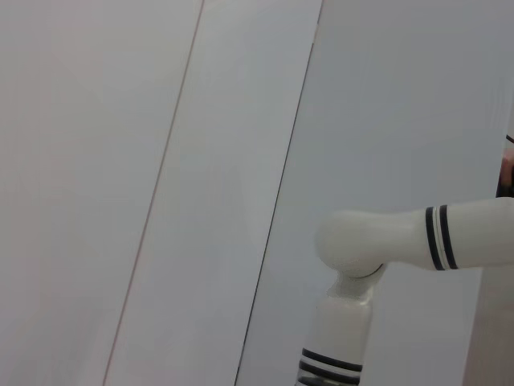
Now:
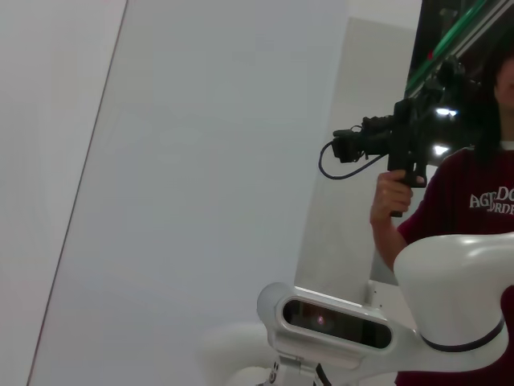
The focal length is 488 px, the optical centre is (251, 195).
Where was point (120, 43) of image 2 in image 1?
[307, 80]
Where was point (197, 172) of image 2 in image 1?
[376, 183]
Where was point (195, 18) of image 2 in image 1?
[371, 49]
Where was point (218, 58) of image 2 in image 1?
[393, 80]
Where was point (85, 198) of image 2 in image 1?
[281, 209]
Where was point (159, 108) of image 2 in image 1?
[340, 130]
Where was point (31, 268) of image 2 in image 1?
[242, 264]
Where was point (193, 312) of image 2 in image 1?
[376, 311]
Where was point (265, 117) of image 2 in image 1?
[441, 128]
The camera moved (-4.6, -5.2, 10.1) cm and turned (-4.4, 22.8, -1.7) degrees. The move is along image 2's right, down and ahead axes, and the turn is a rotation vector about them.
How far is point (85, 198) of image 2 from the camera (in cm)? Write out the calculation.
In image 1: (281, 209)
Lens distortion: small
Corrected for the turn = (281, 209) rotated by (4.4, -22.8, 1.7) degrees = (80, 169)
Disparity in y = 169 - 198 = -29 px
Pixels from centre = 169 - 195 = -26 px
Depth = (focal length * move down - pixels from centre * move ahead) / disparity = (488 * (-5.2) - (-26) * 10.1) / (-29) = (-2537.6 - (-262.6)) / (-29) = -2275 / (-29) = 78.4 cm
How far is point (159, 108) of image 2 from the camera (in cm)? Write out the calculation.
In image 1: (340, 130)
Lens distortion: small
Corrected for the turn = (340, 130) rotated by (4.4, -22.8, 1.7) degrees = (145, 90)
Disparity in y = 90 - 108 = -18 px
Pixels from centre = 90 - 195 = -105 px
Depth = (focal length * move down - pixels from centre * move ahead) / disparity = (488 * (-5.2) - (-105) * 10.1) / (-18) = (-2537.6 - (-1060.5)) / (-18) = -1477.1 / (-18) = 82.1 cm
